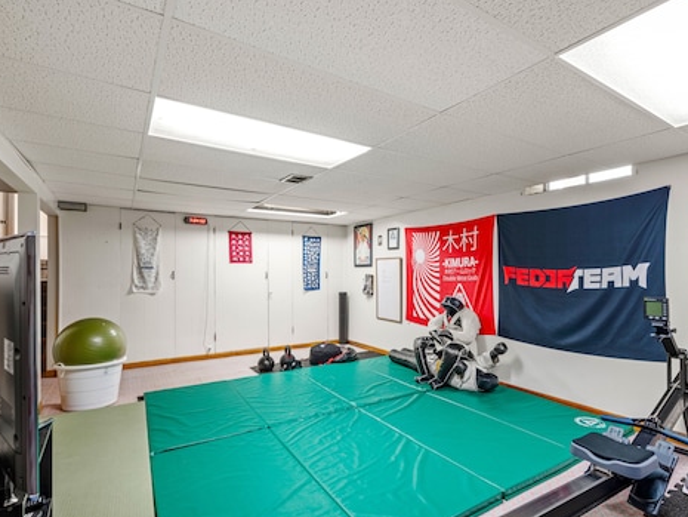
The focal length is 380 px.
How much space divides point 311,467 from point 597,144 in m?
3.21

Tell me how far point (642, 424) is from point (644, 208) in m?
1.94

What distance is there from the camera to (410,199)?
200 inches

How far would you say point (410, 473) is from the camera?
2.45 meters

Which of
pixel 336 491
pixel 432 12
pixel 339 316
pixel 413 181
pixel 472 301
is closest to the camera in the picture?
pixel 432 12

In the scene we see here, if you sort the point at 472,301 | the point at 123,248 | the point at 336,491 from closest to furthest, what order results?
1. the point at 336,491
2. the point at 472,301
3. the point at 123,248

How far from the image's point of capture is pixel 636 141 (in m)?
2.68

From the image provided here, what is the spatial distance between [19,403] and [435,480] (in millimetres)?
2309

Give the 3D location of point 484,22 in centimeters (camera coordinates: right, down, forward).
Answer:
(57, -93, 149)

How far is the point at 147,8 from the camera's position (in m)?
1.53

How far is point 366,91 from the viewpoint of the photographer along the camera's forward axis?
209cm

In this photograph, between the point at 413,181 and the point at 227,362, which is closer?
the point at 413,181

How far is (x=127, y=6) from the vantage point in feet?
5.02

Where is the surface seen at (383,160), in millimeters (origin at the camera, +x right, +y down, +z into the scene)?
(378, -861, 3361)

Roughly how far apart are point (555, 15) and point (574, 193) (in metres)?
2.86

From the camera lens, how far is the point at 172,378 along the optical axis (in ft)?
17.6

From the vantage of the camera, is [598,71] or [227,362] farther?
[227,362]

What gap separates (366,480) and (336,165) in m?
2.63

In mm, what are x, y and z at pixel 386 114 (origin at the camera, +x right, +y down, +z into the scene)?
(286, -895, 2383)

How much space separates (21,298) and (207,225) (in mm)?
6146

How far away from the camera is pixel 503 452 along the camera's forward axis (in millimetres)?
2660

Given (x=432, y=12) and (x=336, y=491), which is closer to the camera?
(x=432, y=12)

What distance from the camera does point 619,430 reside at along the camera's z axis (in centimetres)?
238
